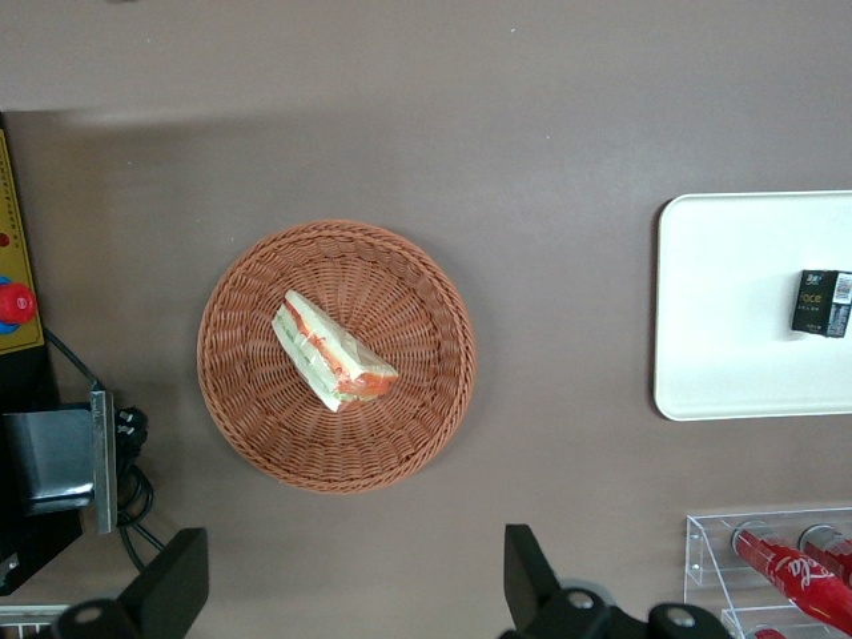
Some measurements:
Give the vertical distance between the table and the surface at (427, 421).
33 millimeters
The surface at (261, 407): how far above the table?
18 millimeters
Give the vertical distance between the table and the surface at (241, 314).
27 millimeters
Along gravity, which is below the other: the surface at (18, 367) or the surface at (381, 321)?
the surface at (381, 321)
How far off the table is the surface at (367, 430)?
15 millimeters
